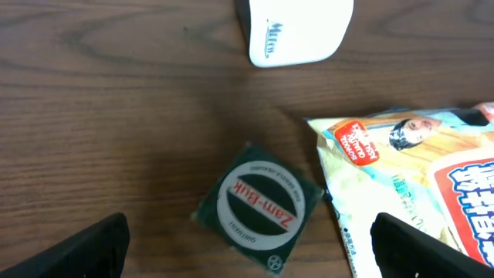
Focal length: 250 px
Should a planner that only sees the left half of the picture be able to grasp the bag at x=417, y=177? No
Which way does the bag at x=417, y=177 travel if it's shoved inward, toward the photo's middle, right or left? Left
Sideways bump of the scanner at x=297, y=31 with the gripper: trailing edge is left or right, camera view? Left
